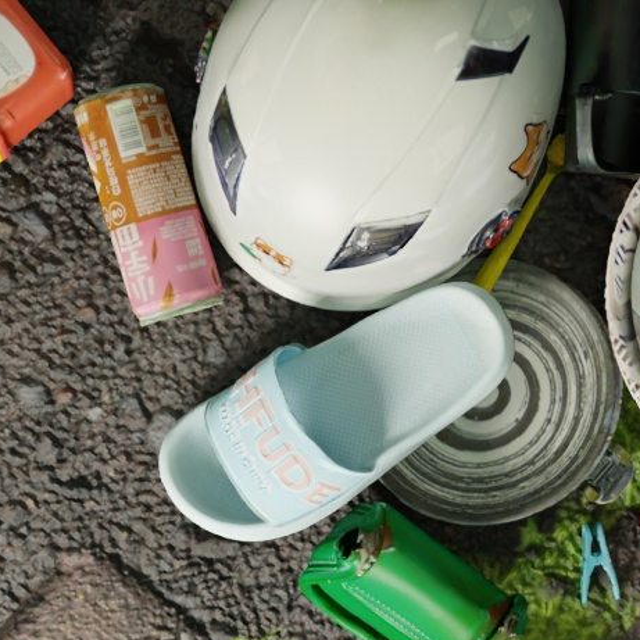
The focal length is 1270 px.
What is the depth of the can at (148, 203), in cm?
81.3
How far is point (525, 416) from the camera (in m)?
0.824
